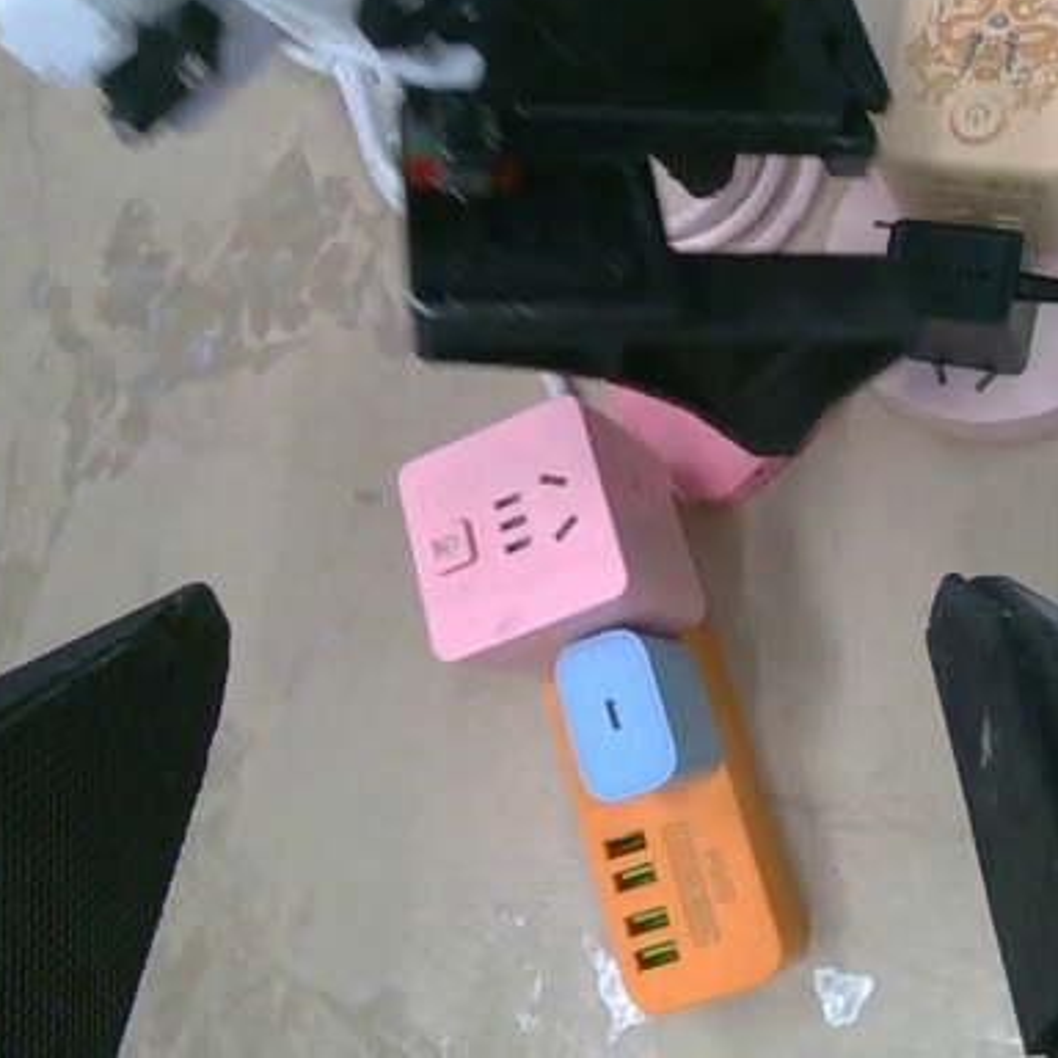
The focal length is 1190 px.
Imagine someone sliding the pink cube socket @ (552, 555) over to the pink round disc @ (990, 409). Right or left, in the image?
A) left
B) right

B) right

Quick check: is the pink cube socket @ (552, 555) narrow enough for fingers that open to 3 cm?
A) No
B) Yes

A) No

